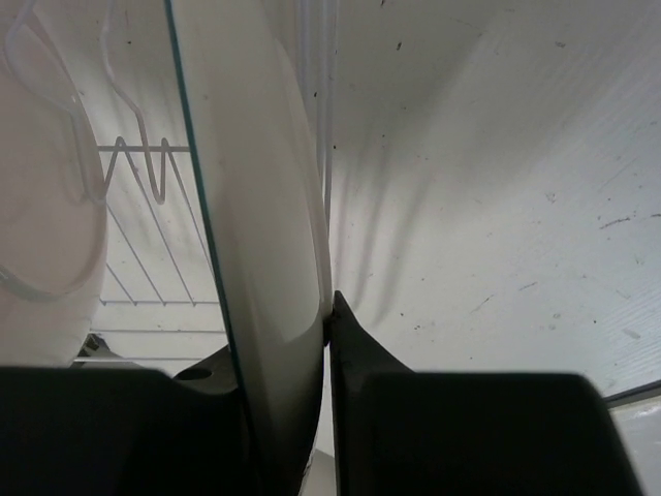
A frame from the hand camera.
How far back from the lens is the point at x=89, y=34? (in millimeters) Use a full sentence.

From the lens, the point at x=89, y=34 is about 263 mm away.

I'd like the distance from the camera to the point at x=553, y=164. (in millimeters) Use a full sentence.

In this image, the depth of the point at x=553, y=164 is roughly 222 mm.

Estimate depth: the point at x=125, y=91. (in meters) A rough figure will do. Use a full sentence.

The point at x=125, y=91 lies at roughly 0.29 m from the camera.

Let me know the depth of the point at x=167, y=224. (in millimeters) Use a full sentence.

The point at x=167, y=224 appears at a camera distance of 417 mm.

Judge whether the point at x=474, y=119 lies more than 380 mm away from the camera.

No.

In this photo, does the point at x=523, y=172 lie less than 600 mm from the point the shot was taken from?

Yes.

